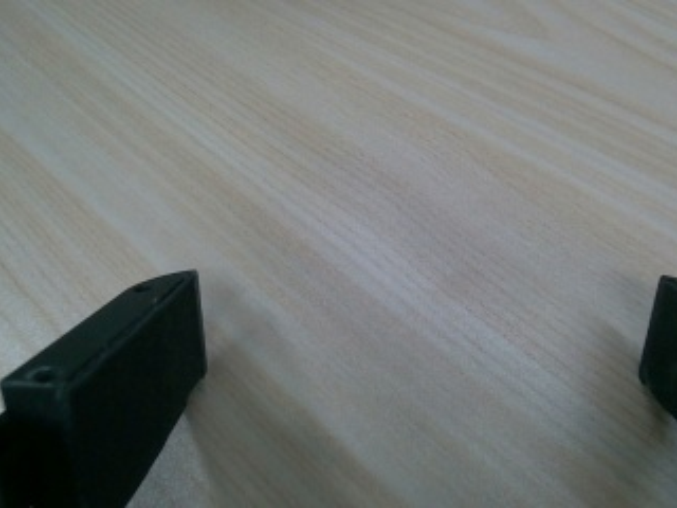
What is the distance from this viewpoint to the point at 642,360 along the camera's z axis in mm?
90

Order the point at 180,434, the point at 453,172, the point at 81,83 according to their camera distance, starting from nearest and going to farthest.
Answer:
the point at 180,434 → the point at 453,172 → the point at 81,83

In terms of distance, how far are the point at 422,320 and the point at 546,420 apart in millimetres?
32

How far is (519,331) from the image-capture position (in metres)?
0.098

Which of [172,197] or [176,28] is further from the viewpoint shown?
[176,28]

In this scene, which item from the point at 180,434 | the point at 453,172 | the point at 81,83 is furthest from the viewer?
the point at 81,83

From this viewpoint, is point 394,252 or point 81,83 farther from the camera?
point 81,83

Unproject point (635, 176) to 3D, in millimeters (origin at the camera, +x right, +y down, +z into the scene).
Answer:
(78, -20, 114)

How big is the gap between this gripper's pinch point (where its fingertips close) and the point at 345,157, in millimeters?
38

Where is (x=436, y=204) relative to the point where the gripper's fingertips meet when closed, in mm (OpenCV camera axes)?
(7, -19, 3)

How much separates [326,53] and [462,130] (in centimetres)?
5.0

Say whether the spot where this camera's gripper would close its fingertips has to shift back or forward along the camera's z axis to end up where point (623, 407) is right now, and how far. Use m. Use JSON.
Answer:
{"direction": "back", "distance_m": 0.022}

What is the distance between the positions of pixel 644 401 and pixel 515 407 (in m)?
0.027

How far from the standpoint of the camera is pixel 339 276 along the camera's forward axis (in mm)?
107

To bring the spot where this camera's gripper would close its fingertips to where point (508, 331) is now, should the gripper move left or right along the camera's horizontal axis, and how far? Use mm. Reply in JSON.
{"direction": "right", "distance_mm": 19}

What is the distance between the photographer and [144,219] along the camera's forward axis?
4.69 inches

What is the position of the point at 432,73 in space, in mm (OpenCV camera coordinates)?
(28, -54, 136)

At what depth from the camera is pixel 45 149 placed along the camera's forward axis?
132 mm

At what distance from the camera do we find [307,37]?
0.147m

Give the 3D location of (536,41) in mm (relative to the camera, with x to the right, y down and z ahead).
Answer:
(62, -67, 139)

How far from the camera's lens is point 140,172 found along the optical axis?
12.6 centimetres

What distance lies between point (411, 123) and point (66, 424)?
0.346 feet

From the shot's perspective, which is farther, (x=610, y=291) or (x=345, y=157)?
(x=345, y=157)

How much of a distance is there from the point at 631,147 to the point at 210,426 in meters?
0.125

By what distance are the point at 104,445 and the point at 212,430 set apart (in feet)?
0.128

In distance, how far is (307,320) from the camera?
4.07 inches

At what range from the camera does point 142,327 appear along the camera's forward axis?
6.5 cm
